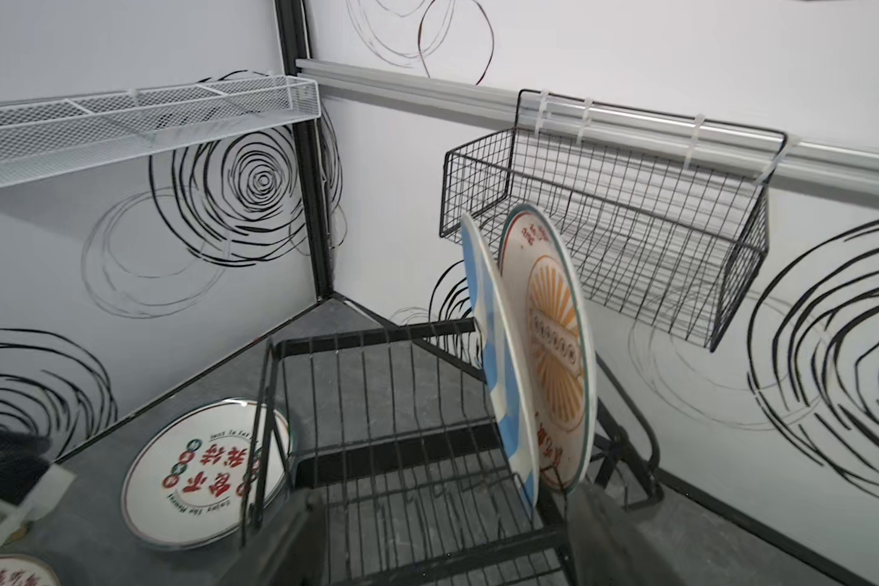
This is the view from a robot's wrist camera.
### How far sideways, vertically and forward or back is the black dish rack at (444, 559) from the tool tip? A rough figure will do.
right 0 cm; down 16 cm; forward 8 cm

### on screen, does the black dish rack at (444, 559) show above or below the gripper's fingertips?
below

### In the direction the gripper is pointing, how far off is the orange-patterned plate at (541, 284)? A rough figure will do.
about 19 cm

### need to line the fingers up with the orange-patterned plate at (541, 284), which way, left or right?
right

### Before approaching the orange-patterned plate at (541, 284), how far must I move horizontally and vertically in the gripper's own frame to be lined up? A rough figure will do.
right 7 cm; down 5 cm

